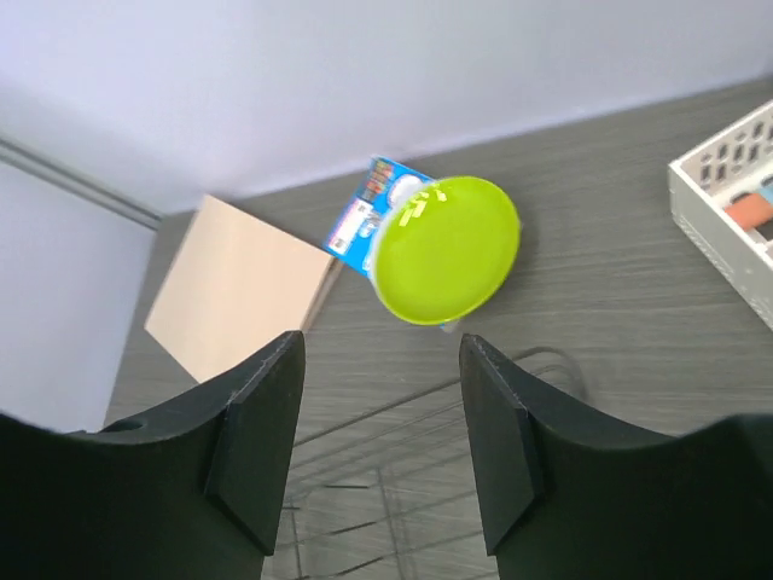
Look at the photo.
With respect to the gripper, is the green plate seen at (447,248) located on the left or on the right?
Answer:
Right.
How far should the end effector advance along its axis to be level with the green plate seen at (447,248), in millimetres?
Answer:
252 mm from the fingertips.
